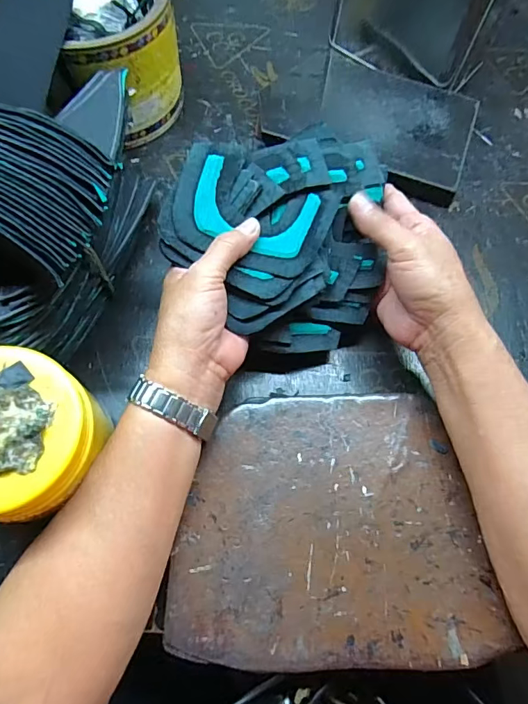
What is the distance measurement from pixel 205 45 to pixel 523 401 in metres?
0.49

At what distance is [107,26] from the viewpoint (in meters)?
0.38

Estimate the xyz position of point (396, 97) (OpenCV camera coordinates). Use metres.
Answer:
(0.136, -0.261, 0.464)

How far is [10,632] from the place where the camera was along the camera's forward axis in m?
0.24

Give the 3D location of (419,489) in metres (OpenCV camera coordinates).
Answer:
(0.110, 0.097, 0.320)

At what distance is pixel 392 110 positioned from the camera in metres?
0.46

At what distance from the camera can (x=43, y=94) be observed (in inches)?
12.98

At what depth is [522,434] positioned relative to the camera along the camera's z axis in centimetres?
27.8

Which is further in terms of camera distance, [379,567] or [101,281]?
[101,281]

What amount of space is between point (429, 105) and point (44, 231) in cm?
40.2

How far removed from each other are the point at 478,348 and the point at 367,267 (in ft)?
0.33

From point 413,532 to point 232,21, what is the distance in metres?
0.57

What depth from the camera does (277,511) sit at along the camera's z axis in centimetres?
31.0

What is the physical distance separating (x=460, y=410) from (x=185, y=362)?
184 millimetres

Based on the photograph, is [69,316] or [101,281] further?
[101,281]

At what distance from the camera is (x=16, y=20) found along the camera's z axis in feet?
1.15

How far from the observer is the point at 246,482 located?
317 mm

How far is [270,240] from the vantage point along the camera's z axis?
1.066ft

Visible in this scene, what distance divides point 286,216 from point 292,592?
10.09 inches

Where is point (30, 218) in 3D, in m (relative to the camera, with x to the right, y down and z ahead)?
(-0.136, -0.078, 0.263)

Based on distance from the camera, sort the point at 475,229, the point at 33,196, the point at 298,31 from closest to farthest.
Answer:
the point at 33,196 < the point at 475,229 < the point at 298,31

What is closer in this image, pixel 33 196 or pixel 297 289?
pixel 33 196

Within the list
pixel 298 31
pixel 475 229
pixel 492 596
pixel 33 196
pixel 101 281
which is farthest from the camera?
pixel 298 31
